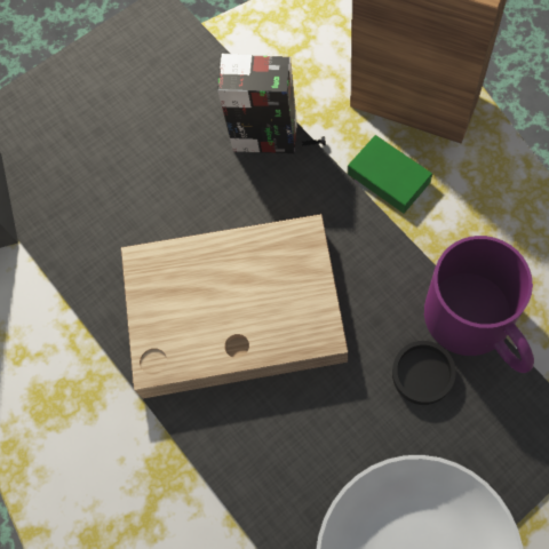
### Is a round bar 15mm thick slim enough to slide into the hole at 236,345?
Yes

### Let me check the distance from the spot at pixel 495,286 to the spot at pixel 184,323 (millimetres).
Approx. 281mm

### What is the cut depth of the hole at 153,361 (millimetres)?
Approx. 3mm

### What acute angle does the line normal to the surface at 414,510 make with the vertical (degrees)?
Approx. 2 deg

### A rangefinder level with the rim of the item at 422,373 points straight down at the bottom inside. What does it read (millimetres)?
Approx. 11mm

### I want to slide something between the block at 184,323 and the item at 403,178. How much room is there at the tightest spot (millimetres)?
Approx. 61mm

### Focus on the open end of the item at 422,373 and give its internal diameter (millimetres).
Approx. 47mm

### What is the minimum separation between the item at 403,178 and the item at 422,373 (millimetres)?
Approx. 131mm

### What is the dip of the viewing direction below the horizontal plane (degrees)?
Approx. 68 deg

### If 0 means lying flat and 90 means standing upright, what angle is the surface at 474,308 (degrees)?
Approx. 0 deg

